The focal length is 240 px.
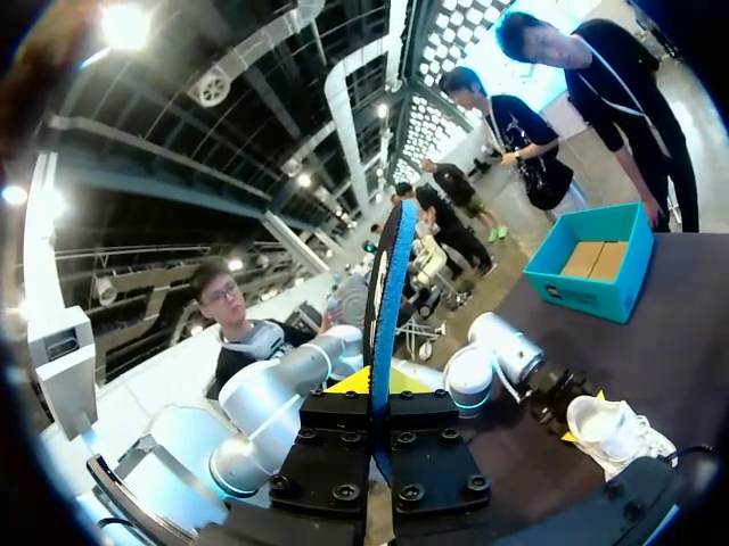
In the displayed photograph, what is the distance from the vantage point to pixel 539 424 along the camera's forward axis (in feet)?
1.262

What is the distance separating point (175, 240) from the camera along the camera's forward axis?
3681 mm

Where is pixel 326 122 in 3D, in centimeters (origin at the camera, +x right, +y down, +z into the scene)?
(-129.2, -377.0, 474.6)

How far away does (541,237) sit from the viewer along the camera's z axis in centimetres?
239.6

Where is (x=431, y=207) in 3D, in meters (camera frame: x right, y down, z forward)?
(0.629, -0.896, 2.844)

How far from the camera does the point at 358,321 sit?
3.310 metres

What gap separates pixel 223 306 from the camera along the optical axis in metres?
0.666

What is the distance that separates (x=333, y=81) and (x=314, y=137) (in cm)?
194.1

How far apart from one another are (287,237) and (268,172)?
1846 mm

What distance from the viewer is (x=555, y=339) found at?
53.4 centimetres

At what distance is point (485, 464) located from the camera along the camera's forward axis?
0.408 metres

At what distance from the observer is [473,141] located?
5289 mm

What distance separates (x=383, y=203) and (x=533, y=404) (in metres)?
7.431

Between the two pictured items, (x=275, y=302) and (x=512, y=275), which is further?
(x=275, y=302)

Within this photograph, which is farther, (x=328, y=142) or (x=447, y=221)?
(x=328, y=142)

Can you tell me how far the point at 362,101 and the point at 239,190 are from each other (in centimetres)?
386.2

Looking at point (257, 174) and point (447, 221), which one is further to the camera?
point (257, 174)
